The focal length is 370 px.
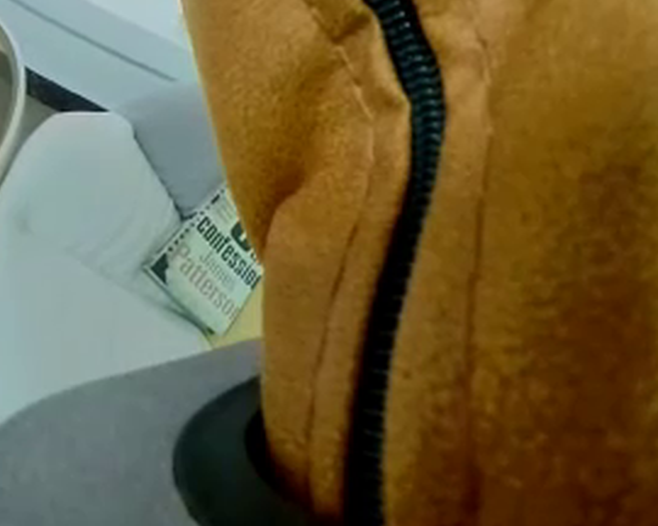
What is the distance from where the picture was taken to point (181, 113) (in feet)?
2.225

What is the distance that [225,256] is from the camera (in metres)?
0.713

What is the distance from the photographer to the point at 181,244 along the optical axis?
25.81 inches

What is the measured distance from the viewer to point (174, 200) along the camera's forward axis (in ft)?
2.233

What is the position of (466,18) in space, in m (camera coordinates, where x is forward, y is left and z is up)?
(0.059, -0.024, 0.048)

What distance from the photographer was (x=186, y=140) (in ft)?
2.239

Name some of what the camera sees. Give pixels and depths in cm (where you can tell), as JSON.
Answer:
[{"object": "booklet", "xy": [210, 252], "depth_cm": 69.4}, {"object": "pillow", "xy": [488, 252]}]

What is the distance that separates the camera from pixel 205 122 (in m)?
0.707

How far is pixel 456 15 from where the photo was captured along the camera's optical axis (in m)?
0.060

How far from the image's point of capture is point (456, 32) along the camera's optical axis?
61 mm
